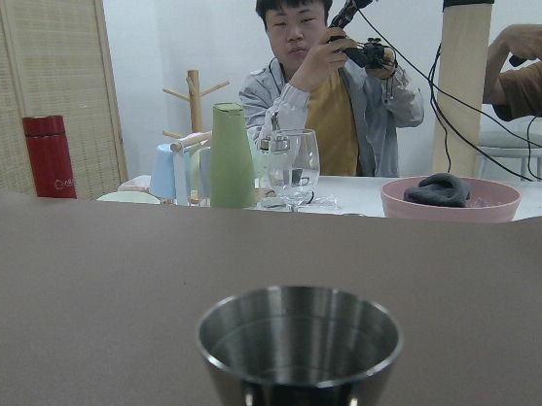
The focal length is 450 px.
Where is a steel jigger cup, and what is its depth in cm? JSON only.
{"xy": [299, 356], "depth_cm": 12.8}
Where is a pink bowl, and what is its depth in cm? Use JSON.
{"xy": [483, 209], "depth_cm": 59.3}
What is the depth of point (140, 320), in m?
0.346
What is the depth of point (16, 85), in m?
1.469
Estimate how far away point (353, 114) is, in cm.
125.7
